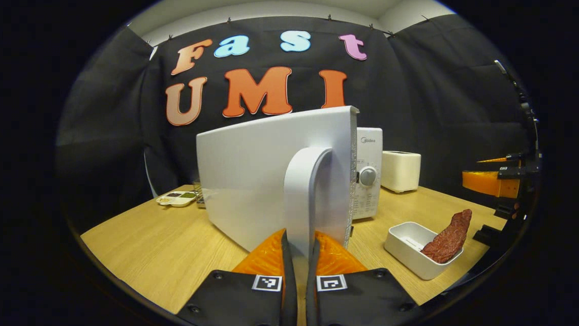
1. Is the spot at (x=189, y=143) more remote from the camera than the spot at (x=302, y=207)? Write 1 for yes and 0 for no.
1
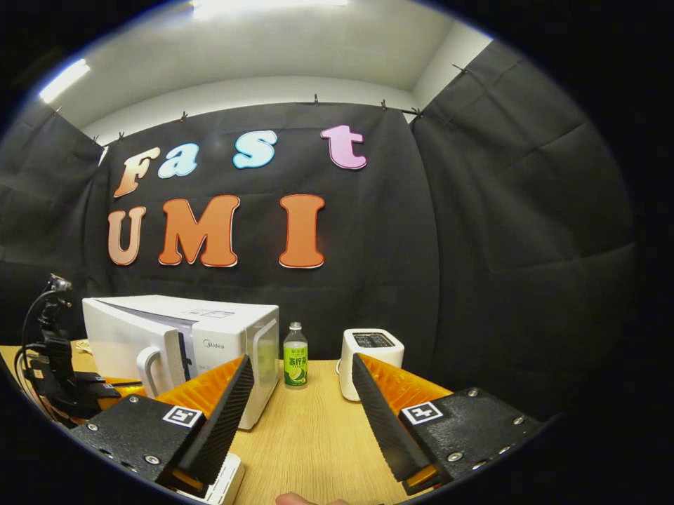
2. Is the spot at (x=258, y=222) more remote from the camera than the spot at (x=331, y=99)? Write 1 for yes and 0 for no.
0
